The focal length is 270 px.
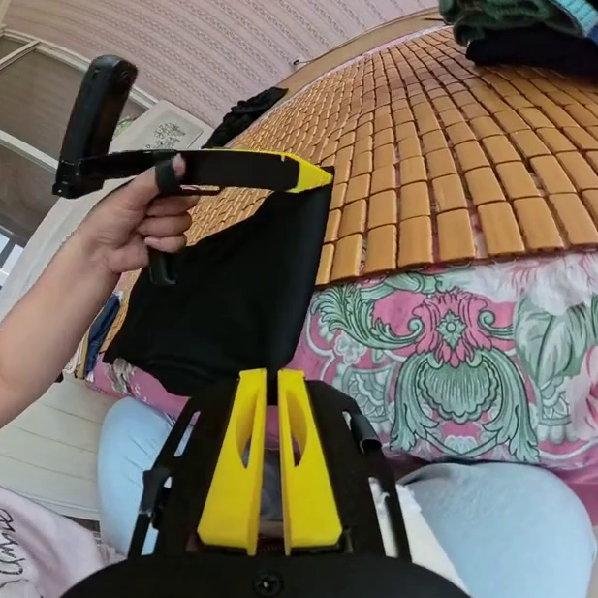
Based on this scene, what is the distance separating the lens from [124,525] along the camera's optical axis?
0.267 meters

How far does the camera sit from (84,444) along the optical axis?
1044 mm

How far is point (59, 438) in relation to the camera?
0.953 m

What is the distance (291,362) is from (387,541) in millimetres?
152

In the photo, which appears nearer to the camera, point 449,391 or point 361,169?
point 449,391

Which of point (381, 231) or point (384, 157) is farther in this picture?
point (384, 157)

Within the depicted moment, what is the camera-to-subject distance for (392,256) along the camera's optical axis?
0.587ft

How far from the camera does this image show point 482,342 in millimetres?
122

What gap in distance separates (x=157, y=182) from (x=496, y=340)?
23.9 cm

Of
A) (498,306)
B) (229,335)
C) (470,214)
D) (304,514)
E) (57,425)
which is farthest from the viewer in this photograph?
(57,425)

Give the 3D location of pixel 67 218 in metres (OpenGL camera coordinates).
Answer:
(-1.135, 0.492, -1.073)

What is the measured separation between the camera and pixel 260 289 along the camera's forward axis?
9.31 inches

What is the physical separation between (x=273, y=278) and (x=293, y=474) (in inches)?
7.10

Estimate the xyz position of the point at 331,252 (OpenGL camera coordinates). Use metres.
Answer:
(0.027, 0.038, -0.223)

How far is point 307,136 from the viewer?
0.458 m

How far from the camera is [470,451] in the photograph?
116 millimetres

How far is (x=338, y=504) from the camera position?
0.054 meters

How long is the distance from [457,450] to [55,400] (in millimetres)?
1671

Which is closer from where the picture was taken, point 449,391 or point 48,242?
point 449,391

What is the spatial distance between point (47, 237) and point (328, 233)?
147.9cm

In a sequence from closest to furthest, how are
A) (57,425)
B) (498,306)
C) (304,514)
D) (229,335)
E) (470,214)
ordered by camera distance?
(304,514), (498,306), (470,214), (229,335), (57,425)

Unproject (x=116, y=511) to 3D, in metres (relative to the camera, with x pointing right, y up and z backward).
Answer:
(-0.299, -0.328, -0.283)

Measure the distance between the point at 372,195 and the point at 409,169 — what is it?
0.041 metres
